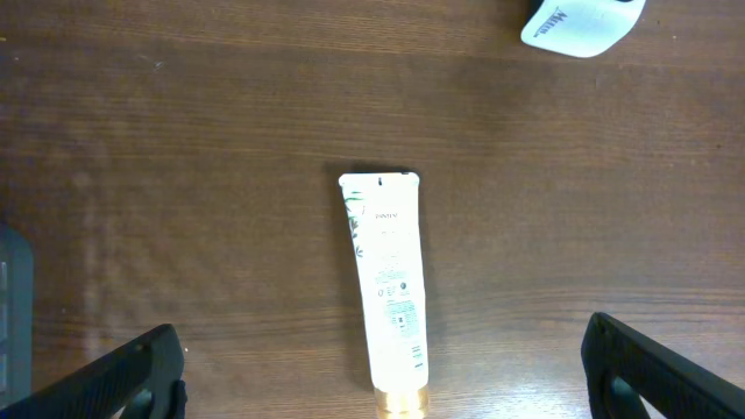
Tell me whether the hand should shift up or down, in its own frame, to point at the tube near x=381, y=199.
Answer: Down.
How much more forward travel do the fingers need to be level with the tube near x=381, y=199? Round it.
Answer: 24 centimeters.
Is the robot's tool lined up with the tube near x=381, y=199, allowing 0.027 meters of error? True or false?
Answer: False.
